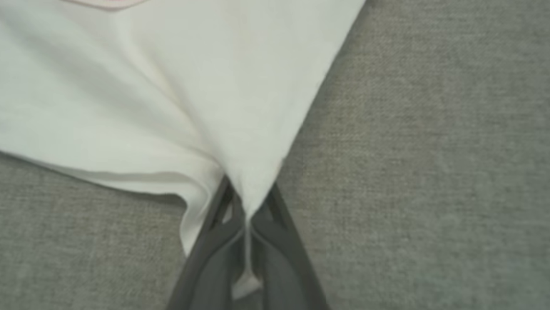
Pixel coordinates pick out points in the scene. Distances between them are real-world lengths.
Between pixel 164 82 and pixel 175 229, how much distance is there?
0.049 metres

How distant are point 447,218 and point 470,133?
27 millimetres

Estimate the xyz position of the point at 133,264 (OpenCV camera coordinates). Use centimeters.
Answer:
(-3.9, 3.0, 9.3)

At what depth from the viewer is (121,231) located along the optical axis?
97mm

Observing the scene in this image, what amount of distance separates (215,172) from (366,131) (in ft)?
0.150

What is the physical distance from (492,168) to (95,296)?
4.42 inches

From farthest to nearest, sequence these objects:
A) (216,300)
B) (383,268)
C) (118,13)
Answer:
(118,13) → (383,268) → (216,300)

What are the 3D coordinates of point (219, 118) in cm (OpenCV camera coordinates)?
(-1.7, -1.1, 10.2)

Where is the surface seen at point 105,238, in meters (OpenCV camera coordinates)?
(-0.049, 0.024, 0.096)

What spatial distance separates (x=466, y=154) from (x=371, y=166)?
26mm

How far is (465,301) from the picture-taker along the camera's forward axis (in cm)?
8.7

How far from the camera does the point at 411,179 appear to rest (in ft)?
0.326

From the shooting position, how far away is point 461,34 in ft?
0.395

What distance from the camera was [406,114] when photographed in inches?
4.26

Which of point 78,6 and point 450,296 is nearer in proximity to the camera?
point 450,296

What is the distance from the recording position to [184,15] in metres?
0.124

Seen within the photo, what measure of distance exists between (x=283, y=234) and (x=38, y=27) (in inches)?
4.78

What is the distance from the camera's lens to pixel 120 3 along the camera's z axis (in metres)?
0.127

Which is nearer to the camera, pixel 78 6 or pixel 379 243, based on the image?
pixel 379 243

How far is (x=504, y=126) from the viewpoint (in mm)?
105

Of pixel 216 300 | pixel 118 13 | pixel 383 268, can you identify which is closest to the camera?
pixel 216 300

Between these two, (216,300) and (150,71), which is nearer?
(216,300)

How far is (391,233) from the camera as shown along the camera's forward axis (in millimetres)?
94
